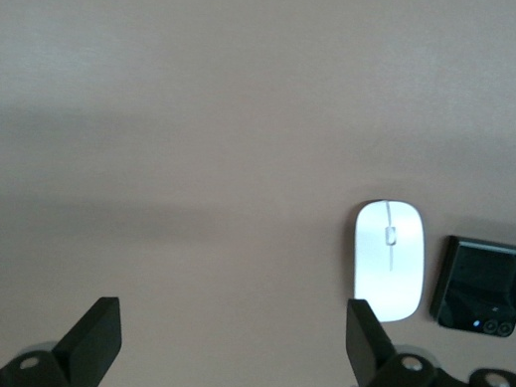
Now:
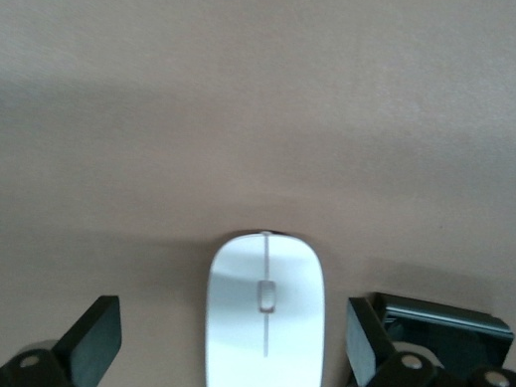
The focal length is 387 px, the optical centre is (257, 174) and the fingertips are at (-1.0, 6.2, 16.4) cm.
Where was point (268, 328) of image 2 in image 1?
[392, 254]
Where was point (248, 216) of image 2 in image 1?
[374, 191]
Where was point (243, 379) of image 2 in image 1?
[377, 285]
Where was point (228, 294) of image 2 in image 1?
[367, 236]
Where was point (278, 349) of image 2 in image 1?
[398, 267]
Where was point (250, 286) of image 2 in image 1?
[380, 230]
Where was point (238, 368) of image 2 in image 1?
[374, 278]
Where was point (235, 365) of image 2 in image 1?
[374, 274]
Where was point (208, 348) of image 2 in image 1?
[357, 268]
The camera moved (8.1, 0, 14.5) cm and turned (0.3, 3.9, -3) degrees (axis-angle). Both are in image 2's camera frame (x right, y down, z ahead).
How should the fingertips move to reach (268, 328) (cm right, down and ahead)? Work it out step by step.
Match in image 1: (392, 254)
Lens distortion: small
Corrected for the turn = (392, 254) rotated by (-0.3, -3.9, 3) degrees = (359, 261)
Shift in x = 359 − 268 = 91 px
Pixels from centre = 359 − 257 = 102 px
Depth = (focal length × move right − pixels from centre × move ahead) ÷ shift = (387 × 8.1 − 102 × 14.5) ÷ 91 = (3134.7 − 1479) ÷ 91 = 1655.7 ÷ 91 = 18.2 cm
Right of the camera = (x − centre x) × depth ÷ focal length = (268 − 257) × 18.2 ÷ 387 = 0.5 cm
Down from the camera = (y − centre y) × depth ÷ focal length = (328 − 174) × 18.2 ÷ 387 = 7.2 cm
From the fingertips = (right, down, depth) − fingertips = (0.5, 7.2, 18.2) − (-1.0, 6.2, 16.4) = (1.5, 1.0, 1.8) cm
Would closing now pinch that exact spot? no
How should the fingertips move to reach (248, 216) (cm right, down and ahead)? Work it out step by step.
Match in image 1: (374, 191)
Lens distortion: small
Corrected for the turn = (374, 191) rotated by (-0.3, -3.9, 3) degrees = (345, 198)
Shift in x = 345 − 248 = 97 px
Pixels from centre = 345 − 257 = 88 px
Depth = (focal length × move right − pixels from centre × move ahead) ÷ shift = (387 × 8.1 − 88 × 14.5) ÷ 97 = (3134.7 − 1276) ÷ 97 = 1858.7 ÷ 97 = 19.2 cm
Right of the camera = (x − centre x) × depth ÷ focal length = (248 − 257) × 19.2 ÷ 387 = -0.4 cm
Down from the camera = (y − centre y) × depth ÷ focal length = (216 − 174) × 19.2 ÷ 387 = 2.1 cm
From the fingertips = (right, down, depth) − fingertips = (-0.4, 2.1, 19.2) − (-1.0, 6.2, 16.4) = (0.6, -4.1, 2.8) cm
Would closing now pinch that exact spot? no
